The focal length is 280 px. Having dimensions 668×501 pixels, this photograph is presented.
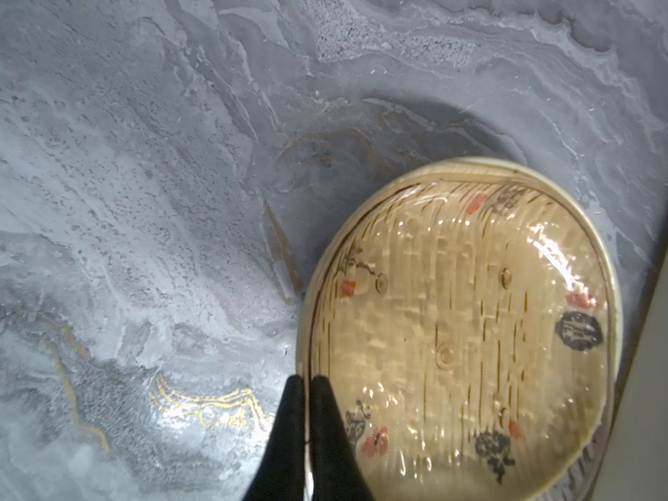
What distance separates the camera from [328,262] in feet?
0.373

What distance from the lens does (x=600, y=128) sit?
0.176 m

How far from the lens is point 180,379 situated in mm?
142

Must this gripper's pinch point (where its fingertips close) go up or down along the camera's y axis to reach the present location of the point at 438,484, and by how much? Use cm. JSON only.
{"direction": "down", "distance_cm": 5.1}

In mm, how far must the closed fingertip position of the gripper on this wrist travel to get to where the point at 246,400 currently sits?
71

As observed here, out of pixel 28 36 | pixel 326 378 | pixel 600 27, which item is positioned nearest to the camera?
pixel 326 378

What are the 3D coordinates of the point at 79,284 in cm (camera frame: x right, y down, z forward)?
(-12.8, 1.6, 13.1)

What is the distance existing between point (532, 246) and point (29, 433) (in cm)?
25.7

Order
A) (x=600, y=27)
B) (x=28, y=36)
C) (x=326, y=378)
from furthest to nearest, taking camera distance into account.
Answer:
(x=600, y=27)
(x=28, y=36)
(x=326, y=378)

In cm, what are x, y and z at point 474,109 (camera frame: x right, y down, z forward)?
(7.8, -7.5, 16.1)

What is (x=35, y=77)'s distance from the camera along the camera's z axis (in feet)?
0.396

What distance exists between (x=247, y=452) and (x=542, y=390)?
0.150m

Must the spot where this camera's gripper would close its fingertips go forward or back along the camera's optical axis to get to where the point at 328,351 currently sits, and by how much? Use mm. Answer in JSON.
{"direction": "forward", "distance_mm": 21}

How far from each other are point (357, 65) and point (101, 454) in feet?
0.756

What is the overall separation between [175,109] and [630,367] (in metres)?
0.288

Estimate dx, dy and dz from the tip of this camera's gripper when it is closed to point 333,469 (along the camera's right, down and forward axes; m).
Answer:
(0.008, 0.000, -0.031)

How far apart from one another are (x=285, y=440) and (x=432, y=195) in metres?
0.101

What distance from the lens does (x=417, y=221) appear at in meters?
0.127

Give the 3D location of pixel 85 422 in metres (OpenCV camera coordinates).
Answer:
(-0.125, 0.081, 0.135)

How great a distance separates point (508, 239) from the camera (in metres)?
0.137

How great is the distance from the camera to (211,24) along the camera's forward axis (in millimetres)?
134

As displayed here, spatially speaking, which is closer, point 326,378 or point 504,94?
point 326,378

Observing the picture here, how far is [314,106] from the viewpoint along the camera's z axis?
14.5cm

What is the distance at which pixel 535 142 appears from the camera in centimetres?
16.9

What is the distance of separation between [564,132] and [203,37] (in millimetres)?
207

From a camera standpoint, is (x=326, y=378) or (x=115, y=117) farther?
(x=115, y=117)

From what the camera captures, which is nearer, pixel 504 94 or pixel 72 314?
pixel 72 314
